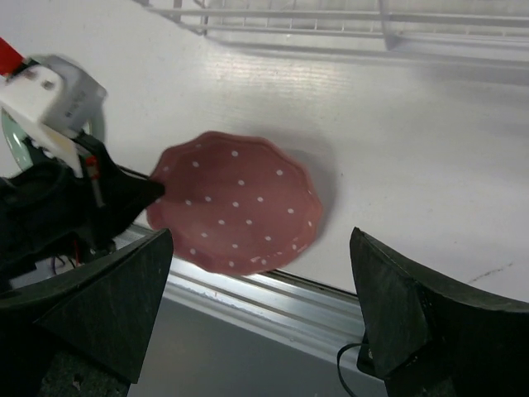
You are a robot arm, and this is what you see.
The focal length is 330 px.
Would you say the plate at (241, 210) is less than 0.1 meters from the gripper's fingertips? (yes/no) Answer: no
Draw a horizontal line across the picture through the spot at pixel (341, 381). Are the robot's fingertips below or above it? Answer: above
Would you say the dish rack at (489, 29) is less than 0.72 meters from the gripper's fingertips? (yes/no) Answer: yes
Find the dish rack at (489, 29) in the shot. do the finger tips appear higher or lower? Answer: lower
